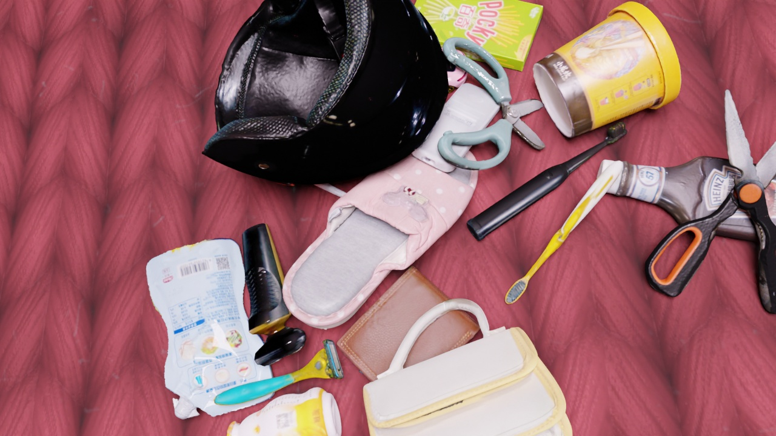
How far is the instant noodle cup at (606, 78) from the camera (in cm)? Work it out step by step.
Opposite edges: (544, 104), (672, 41)
Real span across the line of sight ≈ 15.6 cm
Span in pixels = √((672 − 544)² + (104 − 41)²) = 143 px
Focal length ≈ 560 px
Distance from the camera = focal length × real span / span in pixels = 560 × 15.6 / 143 = 61.1 cm
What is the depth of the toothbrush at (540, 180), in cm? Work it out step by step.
Opposite edges: (471, 233), (626, 129)
Real span across the line of sight ≈ 20.9 cm
Span in pixels = √((626 − 471)² + (233 − 129)²) = 187 px
Distance from the camera = focal length × real span / span in pixels = 560 × 20.9 / 187 = 62.6 cm
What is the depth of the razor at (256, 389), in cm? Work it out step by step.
Opposite edges: (214, 399), (341, 367)
Real span across the line of sight ≈ 13.6 cm
Span in pixels = √((341 − 214)² + (399 − 367)²) = 131 px
Distance from the camera = focal length × real span / span in pixels = 560 × 13.6 / 131 = 58.1 cm
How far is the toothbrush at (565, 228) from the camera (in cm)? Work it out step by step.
Opposite edges: (621, 162), (504, 301)
Real span across the line of sight ≈ 19.1 cm
Span in pixels = √((621 − 504)² + (301 − 162)²) = 182 px
Distance from the camera = focal length × real span / span in pixels = 560 × 19.1 / 182 = 58.8 cm
